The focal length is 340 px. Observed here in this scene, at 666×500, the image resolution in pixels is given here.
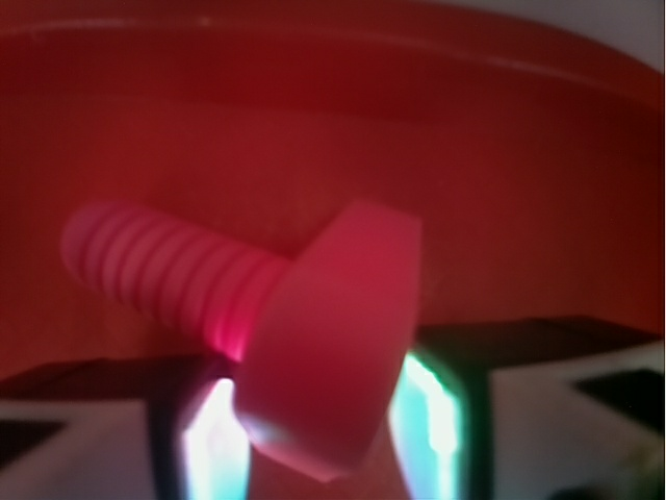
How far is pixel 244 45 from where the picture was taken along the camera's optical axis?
0.071m

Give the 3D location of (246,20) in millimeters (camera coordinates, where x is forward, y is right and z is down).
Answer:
(68, -14, -48)

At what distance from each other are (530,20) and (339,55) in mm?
43

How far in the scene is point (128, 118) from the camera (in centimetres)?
7.9

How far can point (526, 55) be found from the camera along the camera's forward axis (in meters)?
0.070

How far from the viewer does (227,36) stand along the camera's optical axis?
7.0cm

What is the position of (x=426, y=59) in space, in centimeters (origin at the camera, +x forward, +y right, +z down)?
(7.1, 2.3, -4.2)

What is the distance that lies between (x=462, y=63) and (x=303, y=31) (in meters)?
0.035

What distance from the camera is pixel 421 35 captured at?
0.069 metres

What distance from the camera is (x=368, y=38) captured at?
0.069 meters

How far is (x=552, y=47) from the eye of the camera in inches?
2.76

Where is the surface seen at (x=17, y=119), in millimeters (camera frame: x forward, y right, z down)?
(76, -73, -33)

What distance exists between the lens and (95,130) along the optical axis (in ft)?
0.256

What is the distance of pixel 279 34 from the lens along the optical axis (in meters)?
0.069
